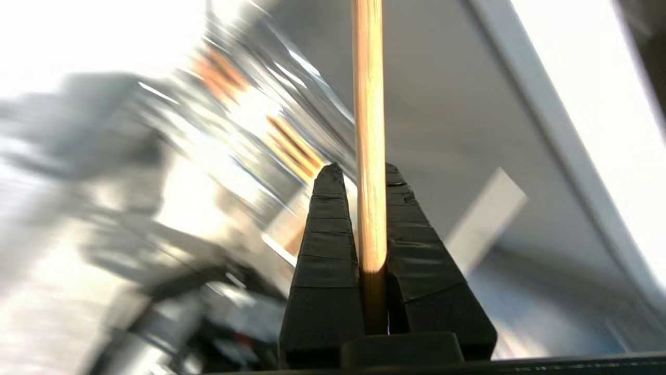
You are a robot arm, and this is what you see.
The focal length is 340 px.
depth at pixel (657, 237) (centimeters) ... 41.2
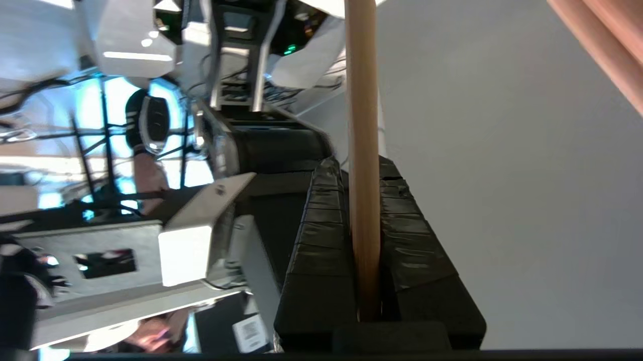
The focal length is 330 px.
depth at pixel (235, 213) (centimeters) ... 37.9
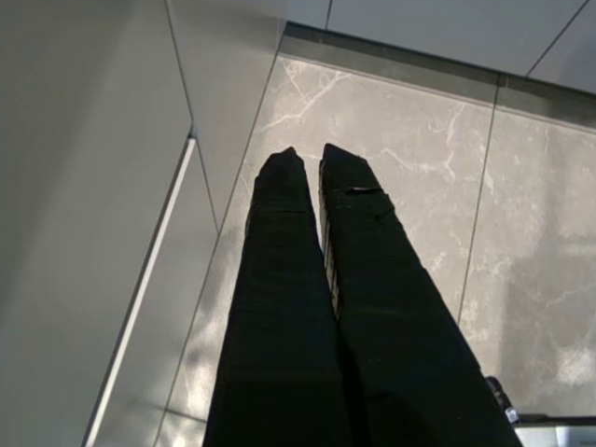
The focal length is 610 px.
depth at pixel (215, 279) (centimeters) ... 88.8
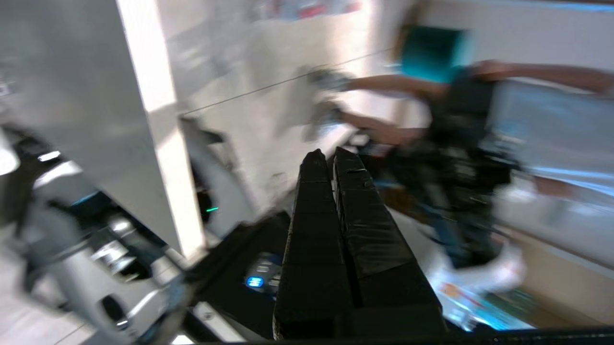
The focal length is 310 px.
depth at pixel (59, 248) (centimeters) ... 65.0
